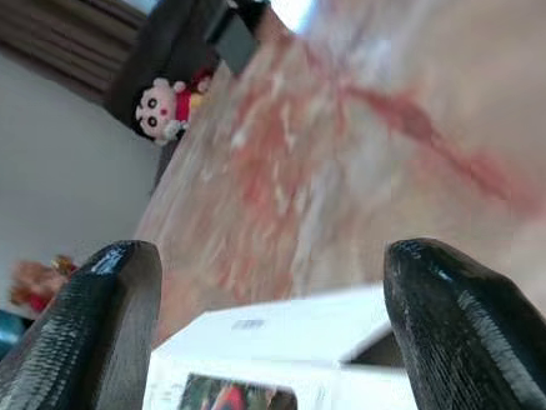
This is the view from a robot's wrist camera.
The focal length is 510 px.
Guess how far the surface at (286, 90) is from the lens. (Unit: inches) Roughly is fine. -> Its depth is about 20 in.
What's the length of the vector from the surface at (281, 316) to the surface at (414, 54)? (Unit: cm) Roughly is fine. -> About 18 cm, straight-line.
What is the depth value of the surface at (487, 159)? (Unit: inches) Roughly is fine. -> Roughly 9 in from the viewpoint.
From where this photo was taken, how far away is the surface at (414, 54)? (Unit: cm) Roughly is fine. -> That's 31 cm.
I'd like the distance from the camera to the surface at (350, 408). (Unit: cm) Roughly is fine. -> 17 cm.
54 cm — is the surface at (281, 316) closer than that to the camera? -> Yes.
